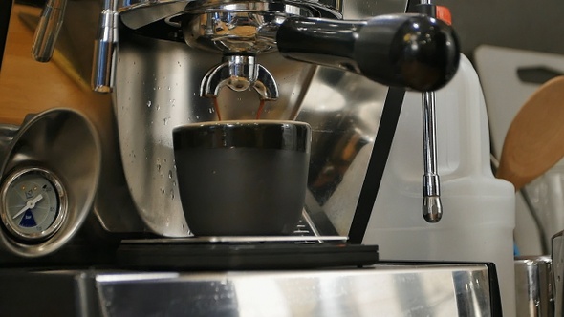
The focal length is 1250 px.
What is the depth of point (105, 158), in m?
0.858
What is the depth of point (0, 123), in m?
0.819
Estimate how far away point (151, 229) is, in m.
0.877
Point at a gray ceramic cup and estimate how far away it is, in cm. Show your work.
Pixel: (242, 176)
Edges: (178, 179), (307, 172)
Size in pixels = sqrt((307 - 178)^2 + (179 - 172)^2) = 129 px
Actual size: about 8.2 cm
Depth = focal length * actual size / size in pixels = 1250 * 8.2 / 129 = 79.5 cm
